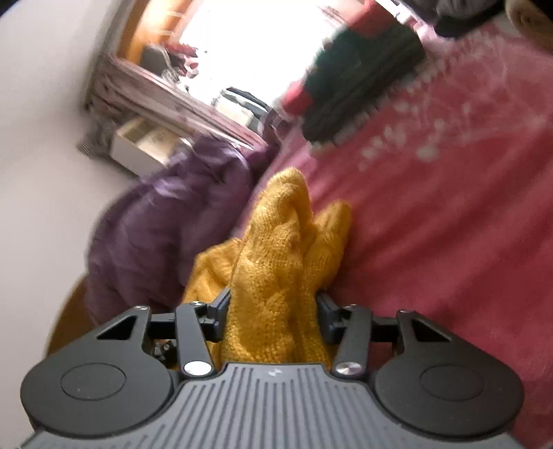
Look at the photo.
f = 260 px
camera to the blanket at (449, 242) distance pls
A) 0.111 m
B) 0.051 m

A) 0.111 m

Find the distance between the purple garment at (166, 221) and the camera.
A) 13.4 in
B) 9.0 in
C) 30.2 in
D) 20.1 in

C) 30.2 in

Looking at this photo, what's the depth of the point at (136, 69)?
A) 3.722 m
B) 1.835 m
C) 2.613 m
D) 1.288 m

B) 1.835 m

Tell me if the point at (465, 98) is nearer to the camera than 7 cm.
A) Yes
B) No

B) No

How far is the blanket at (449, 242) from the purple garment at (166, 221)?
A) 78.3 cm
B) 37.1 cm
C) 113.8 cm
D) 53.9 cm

A) 78.3 cm

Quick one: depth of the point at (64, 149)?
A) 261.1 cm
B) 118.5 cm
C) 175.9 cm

C) 175.9 cm

